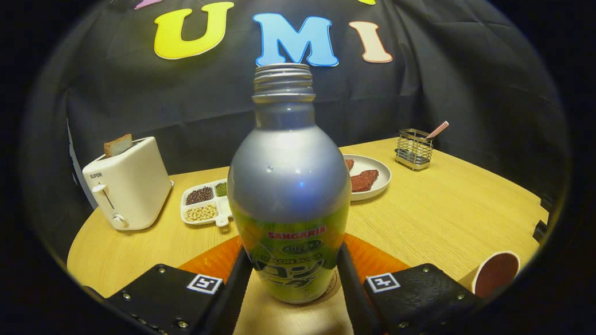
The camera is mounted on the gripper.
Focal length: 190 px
**Question:** depth of the divided tray at pixel (205, 205)
**Answer:** about 12.8 inches

**Question:** does the spot at pixel (230, 65) sit further than 10 inches away from the lens
Answer yes or no.
**Answer:** yes

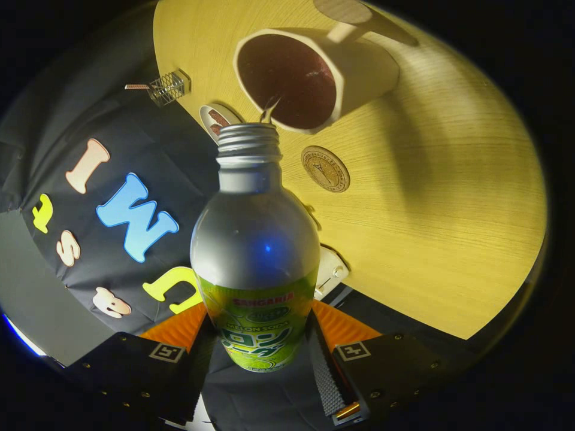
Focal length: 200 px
**Question:** depth of the round white dish at pixel (215, 120)
**Answer:** about 16.6 inches

**Question:** does the round brown coaster at pixel (325, 168) sit further than 6 inches away from the lens
Answer yes or no.
**Answer:** yes

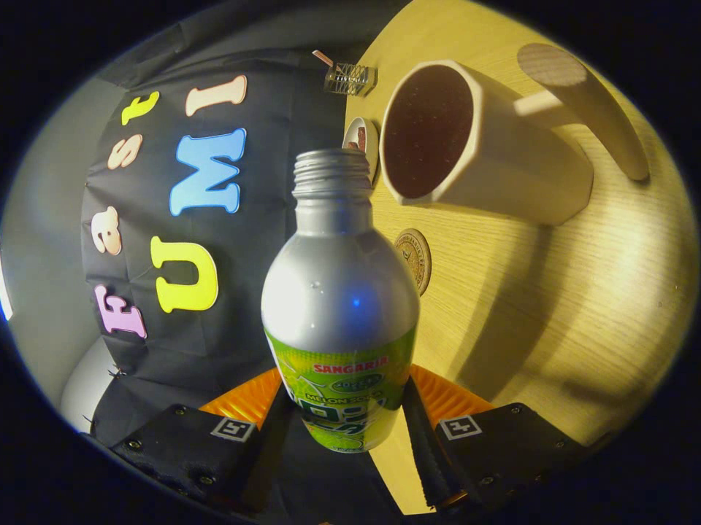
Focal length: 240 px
**Question:** depth of the bottle at pixel (339, 299)
**Answer:** about 2.9 inches

**Question:** does the spot at pixel (530, 320) sit further than 3 inches away from the lens
Answer yes or no.
**Answer:** yes

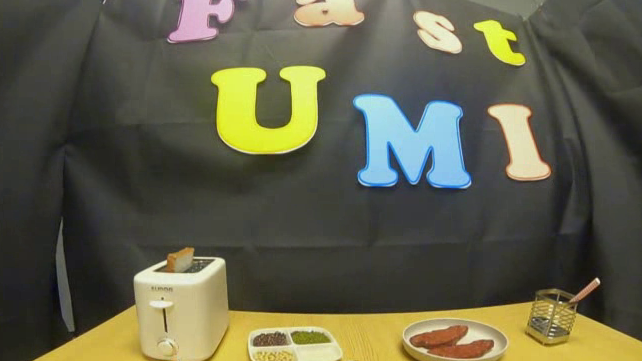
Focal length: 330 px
**Question:** depth of the toaster at pixel (181, 309)
**Answer:** about 15.3 inches

**Question:** does the spot at pixel (233, 166) sit further than 20 inches away from the lens
Answer yes or no.
**Answer:** yes

